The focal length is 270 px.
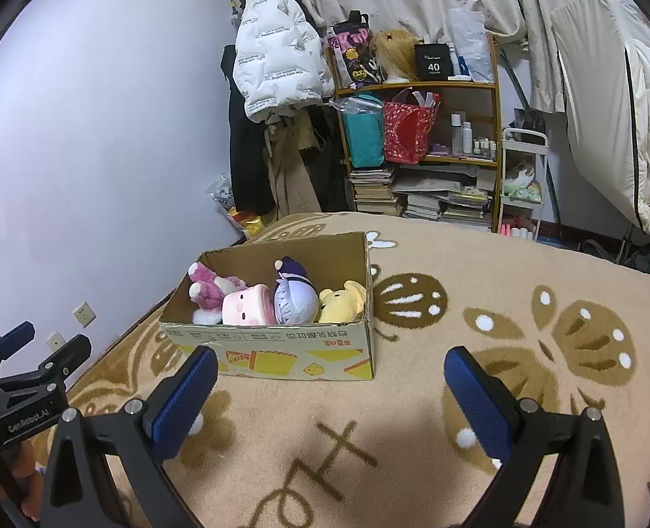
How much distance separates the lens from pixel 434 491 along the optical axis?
168 mm

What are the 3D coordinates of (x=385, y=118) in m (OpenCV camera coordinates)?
(0.236, -0.585, 0.950)

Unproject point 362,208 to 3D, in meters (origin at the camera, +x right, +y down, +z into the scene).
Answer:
(0.179, -0.268, 1.283)

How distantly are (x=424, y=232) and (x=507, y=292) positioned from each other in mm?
228

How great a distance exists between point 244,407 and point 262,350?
9.0 centimetres

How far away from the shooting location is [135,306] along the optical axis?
104.0cm

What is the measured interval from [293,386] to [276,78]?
0.948m

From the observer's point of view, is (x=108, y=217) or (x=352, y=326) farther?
(x=108, y=217)

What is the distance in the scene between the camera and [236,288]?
371mm

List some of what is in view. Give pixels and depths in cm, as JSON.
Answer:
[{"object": "wooden shelf", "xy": [462, 160], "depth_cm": 93.1}, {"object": "cardboard box", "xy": [288, 356], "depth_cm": 27.0}, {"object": "purple-hatted doll", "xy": [294, 297], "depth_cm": 28.1}, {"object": "yellow plush", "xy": [342, 306], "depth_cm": 32.8}, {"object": "pale pink round plush", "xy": [246, 308], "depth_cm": 28.2}]

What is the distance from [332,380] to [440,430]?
0.456 feet

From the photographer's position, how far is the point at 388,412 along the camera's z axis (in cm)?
25.1

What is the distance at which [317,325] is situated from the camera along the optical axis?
23.2 centimetres

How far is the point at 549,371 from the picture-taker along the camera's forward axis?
222 millimetres

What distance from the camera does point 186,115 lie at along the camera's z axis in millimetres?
1032

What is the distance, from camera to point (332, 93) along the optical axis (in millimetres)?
973

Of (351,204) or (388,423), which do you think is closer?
(388,423)

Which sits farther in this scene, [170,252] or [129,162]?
[170,252]
